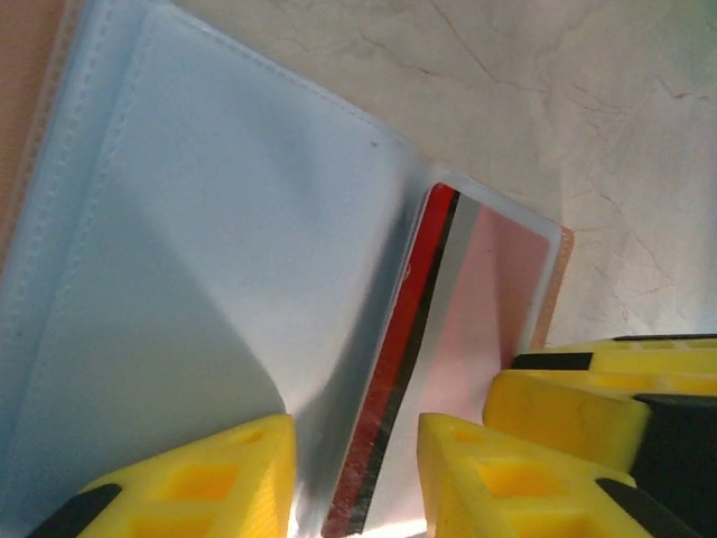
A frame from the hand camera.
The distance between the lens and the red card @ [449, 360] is 11.5cm.
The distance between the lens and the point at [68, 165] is 7.0cm.
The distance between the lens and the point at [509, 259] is 12.1cm.
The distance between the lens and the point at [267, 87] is 8.4cm.
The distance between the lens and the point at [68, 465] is 7.5cm.
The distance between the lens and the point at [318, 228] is 9.3cm.
